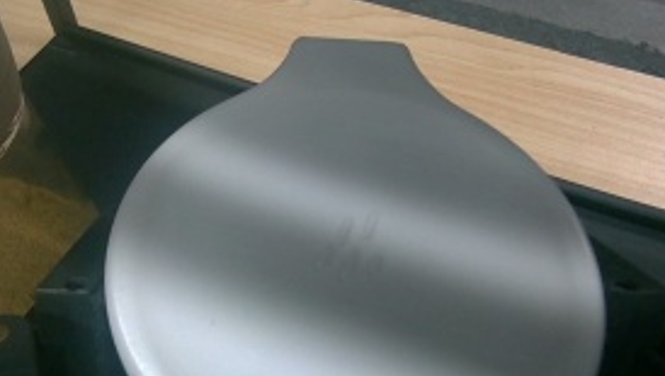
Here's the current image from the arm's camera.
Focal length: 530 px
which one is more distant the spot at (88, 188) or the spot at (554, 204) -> The spot at (88, 188)
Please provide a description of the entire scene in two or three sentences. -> A smooth, silver-grey, lid-like object with a flared tab at its top edge fills most of the view, with soft bands of light and shadow across its surface. It rests on or above a dark frame or structure. A light wood-grain surface lies behind it, and part of another object is visible at the left edge.
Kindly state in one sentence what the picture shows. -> The picture shows a close view of a silver-grey, lid-like object with a protruding tab, set against a dark structure and a light wood-grain surface.
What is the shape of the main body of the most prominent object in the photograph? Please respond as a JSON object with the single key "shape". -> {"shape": "round"}
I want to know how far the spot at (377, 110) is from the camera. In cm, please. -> Around 9.2 centimeters
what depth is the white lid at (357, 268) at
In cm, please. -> Around 7.6 centimeters
